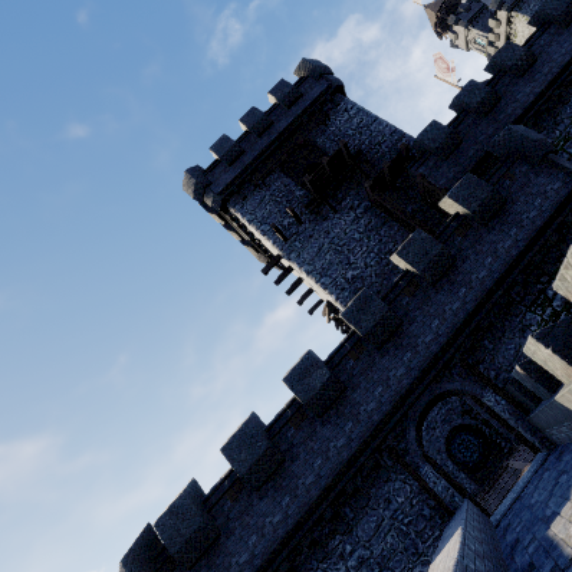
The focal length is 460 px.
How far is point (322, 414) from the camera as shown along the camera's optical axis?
52.5 feet

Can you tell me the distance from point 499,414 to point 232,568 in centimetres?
974

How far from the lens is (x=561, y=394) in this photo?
26.9ft

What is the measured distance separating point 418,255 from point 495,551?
9.42 m

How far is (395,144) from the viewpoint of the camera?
2451 cm

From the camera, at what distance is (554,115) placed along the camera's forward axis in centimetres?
1959

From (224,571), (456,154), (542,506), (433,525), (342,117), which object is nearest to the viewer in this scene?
(542,506)

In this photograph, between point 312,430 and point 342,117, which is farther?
point 342,117

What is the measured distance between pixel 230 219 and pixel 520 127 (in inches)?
688

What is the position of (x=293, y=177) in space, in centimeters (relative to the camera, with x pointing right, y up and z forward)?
(60, 662, 2723)

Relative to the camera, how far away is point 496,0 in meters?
56.8

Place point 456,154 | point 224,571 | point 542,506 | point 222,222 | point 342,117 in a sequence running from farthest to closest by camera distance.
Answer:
1. point 222,222
2. point 342,117
3. point 456,154
4. point 224,571
5. point 542,506

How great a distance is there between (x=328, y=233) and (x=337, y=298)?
11.9 ft

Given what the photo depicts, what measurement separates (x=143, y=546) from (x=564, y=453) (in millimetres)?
13579

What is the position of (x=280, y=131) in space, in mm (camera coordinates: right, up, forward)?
(-196, 9377, 27043)

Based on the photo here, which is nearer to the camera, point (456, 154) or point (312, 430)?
point (312, 430)

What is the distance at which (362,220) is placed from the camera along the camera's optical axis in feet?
77.8

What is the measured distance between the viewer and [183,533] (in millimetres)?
16196

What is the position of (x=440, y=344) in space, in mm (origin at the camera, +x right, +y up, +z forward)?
(5343, -1930, 15420)

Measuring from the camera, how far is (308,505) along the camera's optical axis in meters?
15.5

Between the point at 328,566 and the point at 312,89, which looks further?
the point at 312,89

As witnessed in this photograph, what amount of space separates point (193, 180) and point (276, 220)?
19.2 feet

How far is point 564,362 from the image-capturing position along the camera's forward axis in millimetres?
7473
